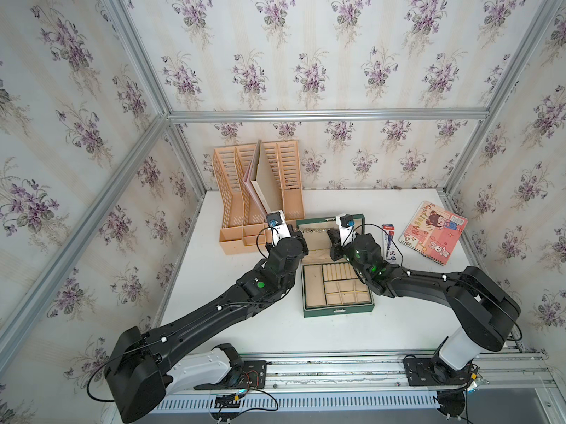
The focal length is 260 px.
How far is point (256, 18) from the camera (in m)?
0.763
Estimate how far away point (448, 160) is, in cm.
116.5
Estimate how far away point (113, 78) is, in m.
0.730
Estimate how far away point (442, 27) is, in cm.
78.7
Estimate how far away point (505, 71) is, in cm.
87.1
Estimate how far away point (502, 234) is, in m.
0.942
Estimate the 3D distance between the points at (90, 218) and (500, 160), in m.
1.288
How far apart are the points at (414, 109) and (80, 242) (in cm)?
109.9
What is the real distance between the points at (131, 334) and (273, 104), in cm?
83.2
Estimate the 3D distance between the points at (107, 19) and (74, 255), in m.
0.636
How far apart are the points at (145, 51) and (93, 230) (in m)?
0.578
